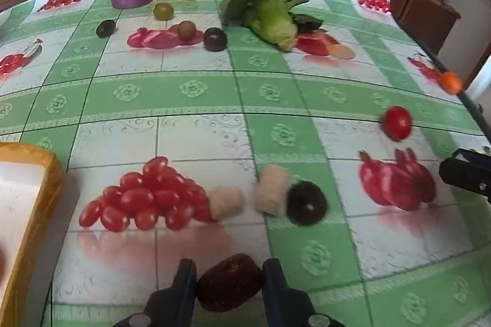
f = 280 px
The breadth of the dark round fruit at [307, 206] is about 2.6 cm.
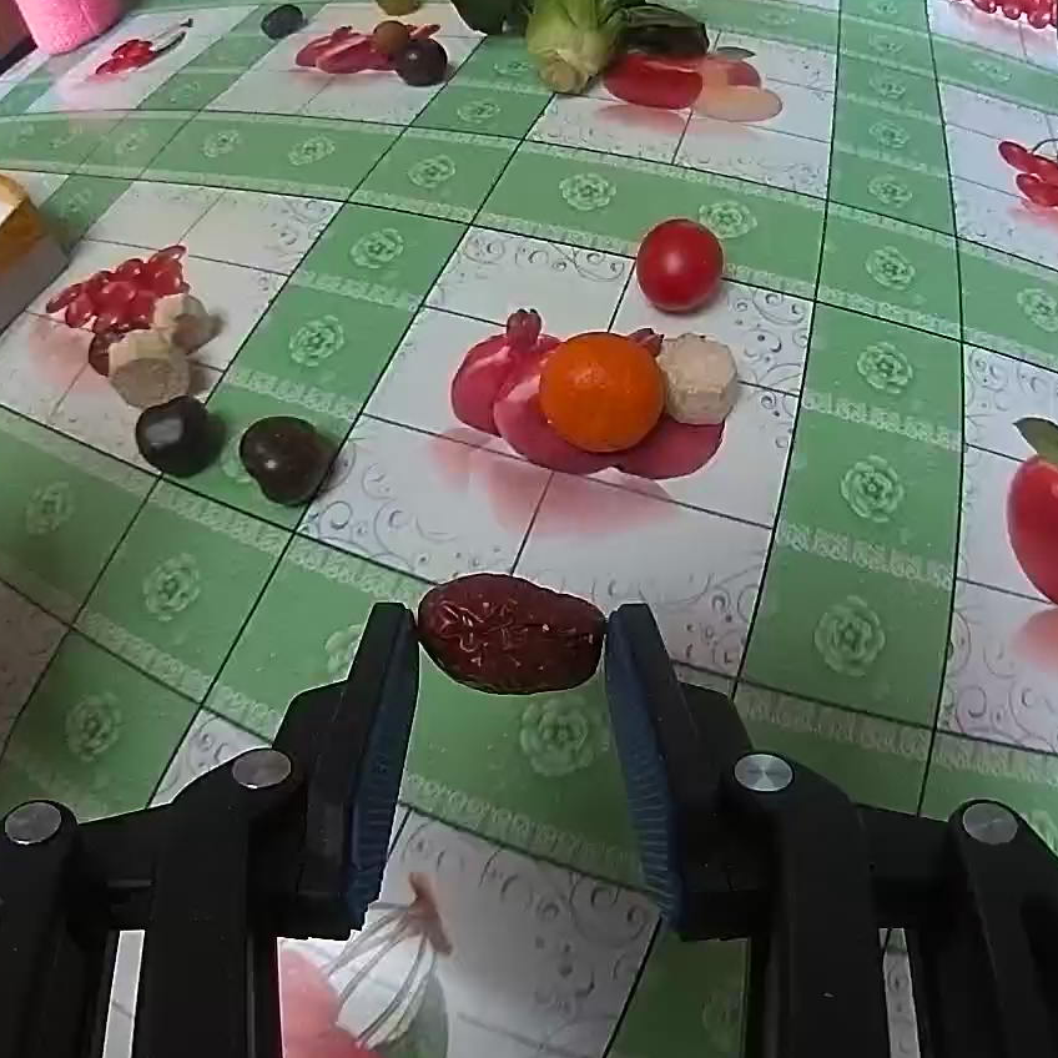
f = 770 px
The breadth of the red fruit at [678, 256] is about 2.9 cm.
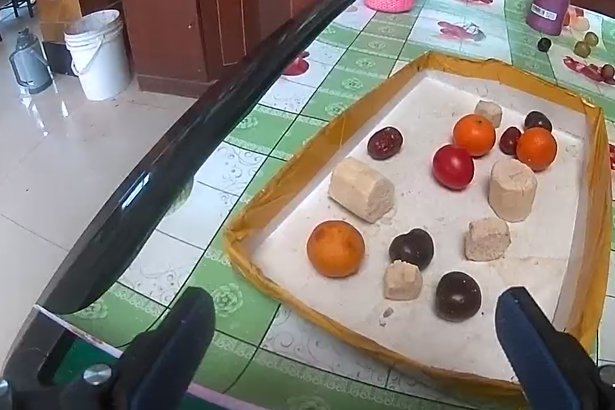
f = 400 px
The breadth of the orange fruit at [335, 249] is about 3.2 cm.
